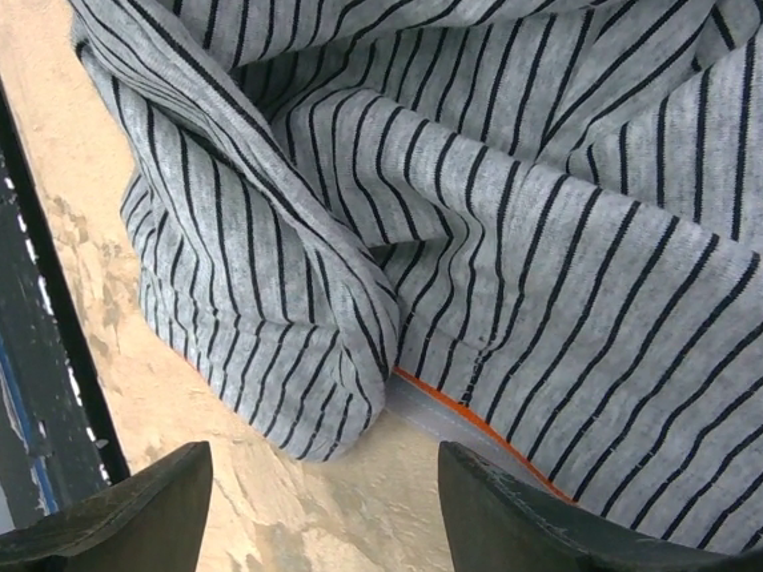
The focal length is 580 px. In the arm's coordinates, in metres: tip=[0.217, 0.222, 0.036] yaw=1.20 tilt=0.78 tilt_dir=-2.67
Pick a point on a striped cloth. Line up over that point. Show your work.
Striped cloth: at (505, 185)
Going straight down, the gripper lands at: (354, 420)
Gap right in the picture ≈ 0.040 m
Gap up in the picture ≈ 0.065 m
Picture right, in the arm's axes = (cos(yaw), sin(yaw)) = (cos(1.20), sin(1.20)) = (0.362, 0.932)
Picture up, in the arm's axes = (-sin(yaw), cos(yaw)) = (-0.932, 0.362)
Move = gap right × picture right + gap up × picture up = 0.040 × (0.362, 0.932) + 0.065 × (-0.932, 0.362) = (-0.046, 0.061) m
New position = tip + move = (0.217, 0.222) + (-0.046, 0.061) = (0.171, 0.283) m
Length of the move = √((-0.046)² + 0.061²) = 0.076 m
Lined up before the move (within 0.02 m)? 0.076 ≥ 0.02, so no
